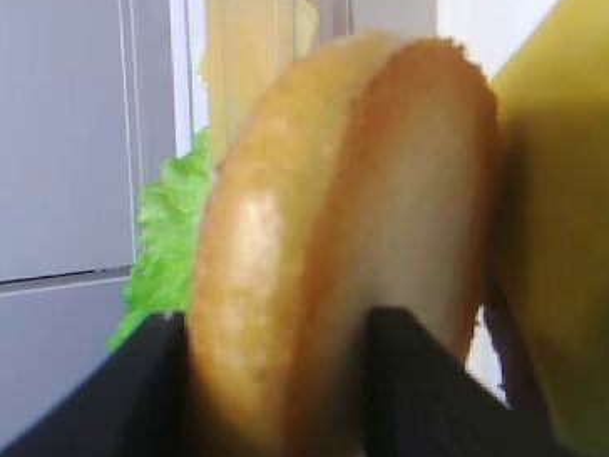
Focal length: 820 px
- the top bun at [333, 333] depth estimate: 10.8 cm
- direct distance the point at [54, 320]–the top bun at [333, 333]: 69.5 cm
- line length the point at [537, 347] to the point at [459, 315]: 1.6 cm
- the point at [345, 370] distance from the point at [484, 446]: 3.4 cm
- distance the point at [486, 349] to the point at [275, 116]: 14.8 cm
